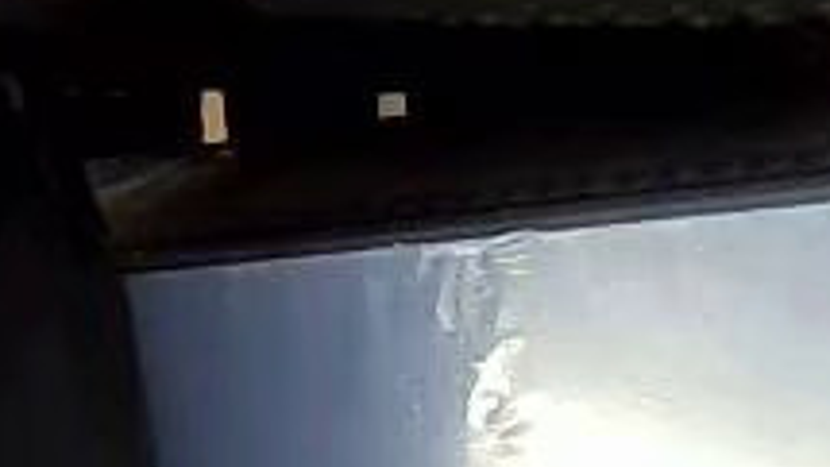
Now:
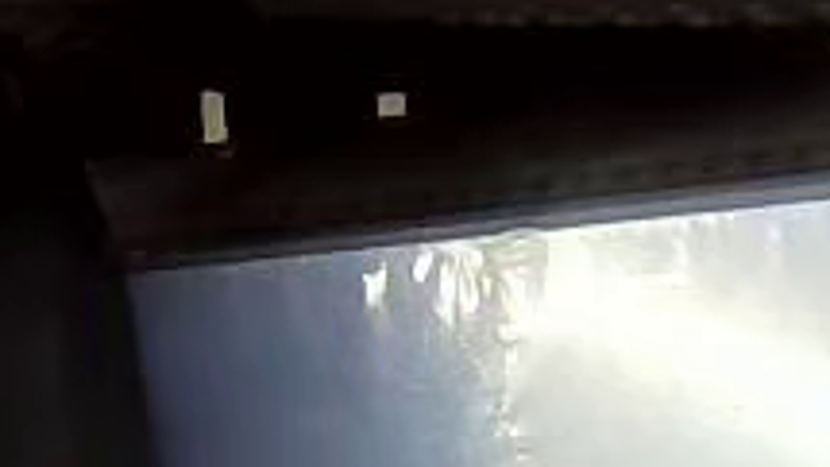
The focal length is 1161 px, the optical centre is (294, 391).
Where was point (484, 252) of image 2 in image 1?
moved
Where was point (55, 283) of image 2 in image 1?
on the gripper
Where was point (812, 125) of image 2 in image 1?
on the gripper
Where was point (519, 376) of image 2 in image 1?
moved
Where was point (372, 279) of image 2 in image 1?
moved
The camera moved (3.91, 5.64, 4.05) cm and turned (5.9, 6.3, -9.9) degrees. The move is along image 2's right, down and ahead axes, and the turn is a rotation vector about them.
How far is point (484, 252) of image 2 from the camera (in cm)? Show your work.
Same point in image 1: it moved, so can't triangulate
Depth by eye ≈ 7.1 cm
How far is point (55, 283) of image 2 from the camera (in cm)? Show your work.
Same point in image 1: it moves with the camera, so can't triangulate
Depth by eye ≈ 6.3 cm
